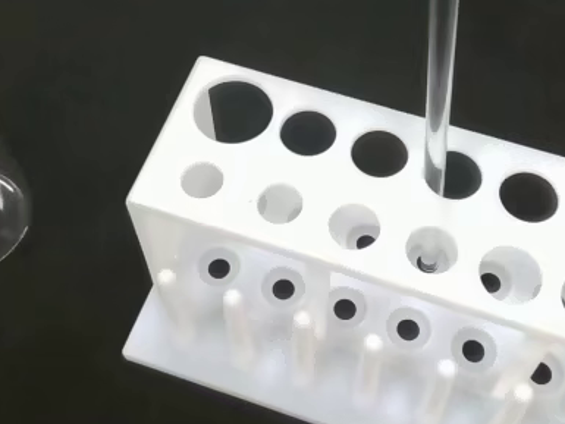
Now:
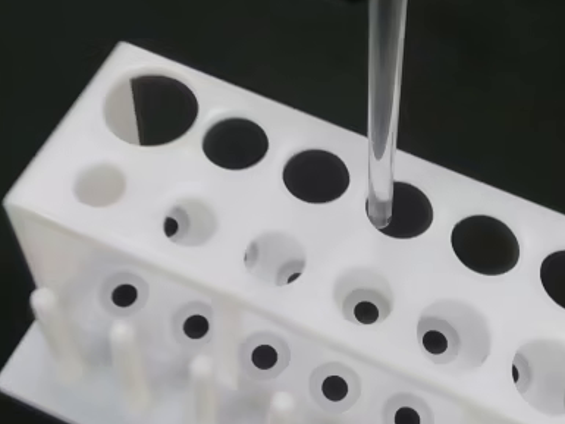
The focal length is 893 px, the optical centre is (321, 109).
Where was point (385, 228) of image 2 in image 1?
[441, 191]
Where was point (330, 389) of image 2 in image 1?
[404, 331]
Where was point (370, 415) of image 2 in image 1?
[442, 349]
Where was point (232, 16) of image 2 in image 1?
[277, 14]
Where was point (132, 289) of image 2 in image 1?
[225, 263]
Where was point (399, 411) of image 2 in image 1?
[466, 344]
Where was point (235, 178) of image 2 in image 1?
[312, 162]
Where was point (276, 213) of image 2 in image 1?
[350, 188]
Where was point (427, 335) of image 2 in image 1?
[483, 277]
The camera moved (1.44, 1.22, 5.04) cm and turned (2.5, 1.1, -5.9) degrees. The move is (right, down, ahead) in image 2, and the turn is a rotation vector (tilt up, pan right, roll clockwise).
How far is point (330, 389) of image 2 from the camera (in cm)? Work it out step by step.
In image 1: (404, 331)
Lens distortion: small
Without the rotation = (404, 331) rotated by (-2.5, -1.1, 5.9) degrees = (362, 379)
Disparity in x = 362 - 330 = 32 px
Pixels from centre = 362 - 321 = 41 px
Depth = (focal length · move right - pixels from centre · move ahead) / disparity = (893 · 1.44 - 41 · 5.04) / 32 = (1285.92 - 206.64) / 32 = 1079.28 / 32 = 33.7 cm
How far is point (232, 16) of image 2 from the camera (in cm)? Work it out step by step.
In image 1: (277, 14)
Lens distortion: small
Without the rotation = (277, 14) rotated by (-2.5, -1.1, 5.9) degrees = (268, 48)
Disparity in x = 268 - 232 = 36 px
Pixels from centre = 268 - 321 = -53 px
Depth = (focal length · move right - pixels from centre · move ahead) / disparity = (893 · 1.44 - (-53) · 5.04) / 36 = (1285.92 - (-267.12)) / 36 = 1553.04 / 36 = 43.1 cm
